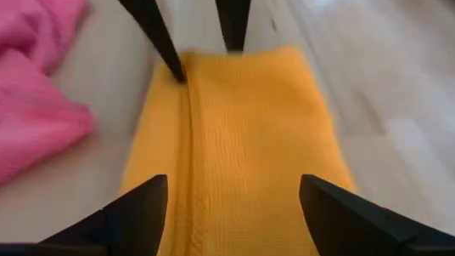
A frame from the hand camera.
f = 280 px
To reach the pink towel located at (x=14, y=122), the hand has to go left.
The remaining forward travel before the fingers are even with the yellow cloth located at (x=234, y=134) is 5.0 cm.
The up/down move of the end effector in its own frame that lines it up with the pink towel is 0.9 cm up.
